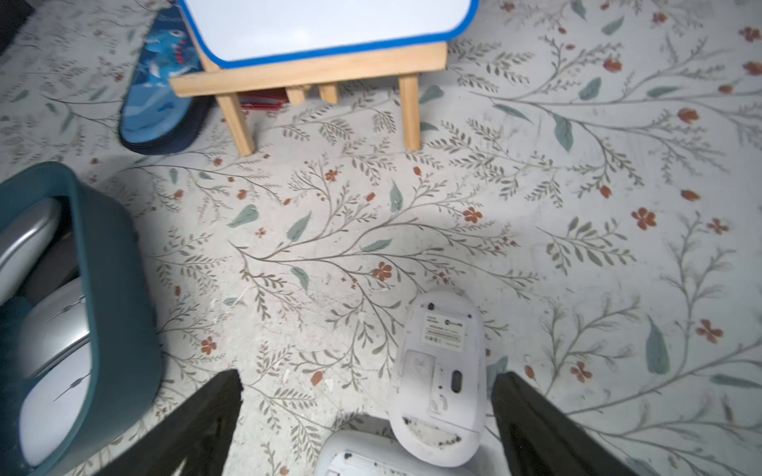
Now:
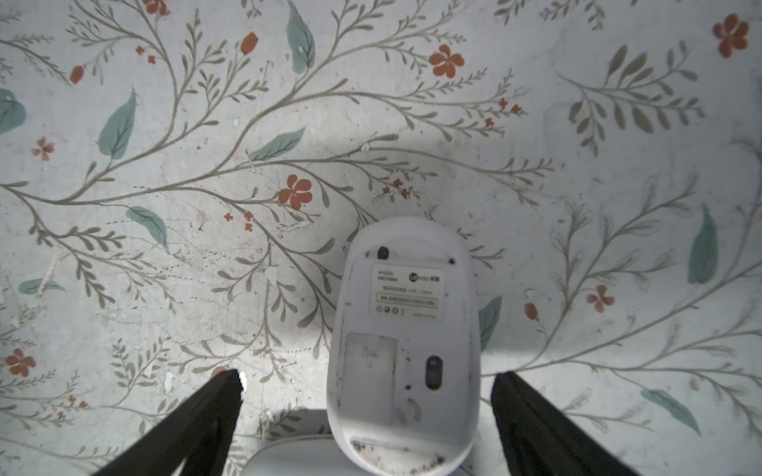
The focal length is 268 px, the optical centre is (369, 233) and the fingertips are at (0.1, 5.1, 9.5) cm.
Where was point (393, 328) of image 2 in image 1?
[433, 349]
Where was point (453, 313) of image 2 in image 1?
[469, 346]
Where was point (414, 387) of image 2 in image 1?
[444, 387]
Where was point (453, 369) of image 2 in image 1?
[468, 381]
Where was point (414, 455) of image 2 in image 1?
[441, 432]
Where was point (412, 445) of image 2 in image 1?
[441, 425]
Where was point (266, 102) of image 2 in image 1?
[374, 223]
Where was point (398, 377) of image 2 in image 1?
[434, 380]
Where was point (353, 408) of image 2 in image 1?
[405, 395]
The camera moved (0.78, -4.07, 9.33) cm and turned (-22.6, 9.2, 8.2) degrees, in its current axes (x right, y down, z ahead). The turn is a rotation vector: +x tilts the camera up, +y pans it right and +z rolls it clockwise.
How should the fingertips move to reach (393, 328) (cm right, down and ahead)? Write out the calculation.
Same point in image 1: (433, 349)
Lens distortion: small
With the camera's turn undone = (433, 349) rotated by (22.6, -9.2, -8.2) degrees = (392, 229)
Parallax in y = 229 − 328 = -99 px
Pixels from centre = 229 − 233 = -4 px
Depth = (focal length × move down − pixels from centre × move ahead) ÷ parallax = (268 × (-4.07) − (-4) × 9.33) ÷ (-99) = (-1090.76 − (-37.32)) ÷ (-99) = -1053.44 ÷ (-99) = 10.6 cm
Right of the camera ≈ 0.9 cm
Down from the camera ≈ 3.5 cm
From the fingertips = (right, down, depth) − fingertips = (0.9, 3.5, 10.6) − (0.1, 5.1, 9.5) = (0.8, -1.6, 1.1) cm
Would the fingertips close on that exact spot? no
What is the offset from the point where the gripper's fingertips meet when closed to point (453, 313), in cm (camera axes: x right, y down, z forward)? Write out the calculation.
Same point in image 1: (469, 346)
Lens distortion: small
With the camera's turn undone = (469, 346) rotated by (22.6, -9.2, -8.2) degrees = (423, 222)
Parallax in y = 222 − 313 = -91 px
Pixels from centre = 222 − 233 = -11 px
Depth = (focal length × move down − pixels from centre × move ahead) ÷ parallax = (268 × (-4.07) − (-11) × 9.33) ÷ (-91) = (-1090.76 − (-102.63)) ÷ (-91) = -988.13 ÷ (-91) = 10.9 cm
Right of the camera ≈ 3.4 cm
Down from the camera ≈ 3.0 cm
From the fingertips = (right, down, depth) − fingertips = (3.4, 3.0, 10.9) − (0.1, 5.1, 9.5) = (3.3, -2.1, 1.4) cm
Would the fingertips close on that exact spot? no
